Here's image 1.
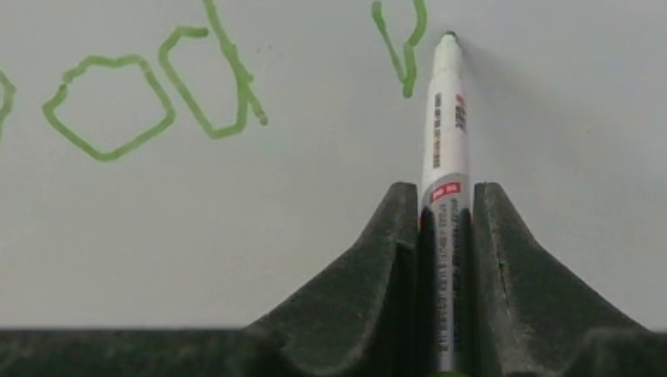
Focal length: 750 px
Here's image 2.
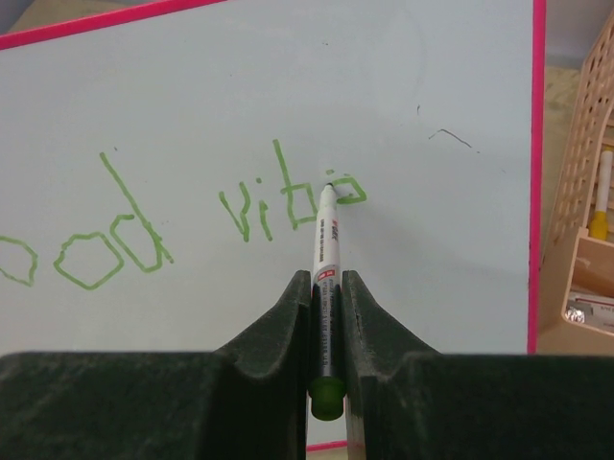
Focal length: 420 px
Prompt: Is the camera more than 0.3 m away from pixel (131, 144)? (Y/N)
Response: N

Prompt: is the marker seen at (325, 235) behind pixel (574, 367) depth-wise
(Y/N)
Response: Y

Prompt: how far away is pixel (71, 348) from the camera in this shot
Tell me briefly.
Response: Looks like 0.273 m.

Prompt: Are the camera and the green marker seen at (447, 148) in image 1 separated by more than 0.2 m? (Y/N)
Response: N

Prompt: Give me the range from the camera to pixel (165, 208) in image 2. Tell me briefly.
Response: Looks like 0.226 m.

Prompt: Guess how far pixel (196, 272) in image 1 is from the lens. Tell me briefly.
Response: Around 0.273 m.

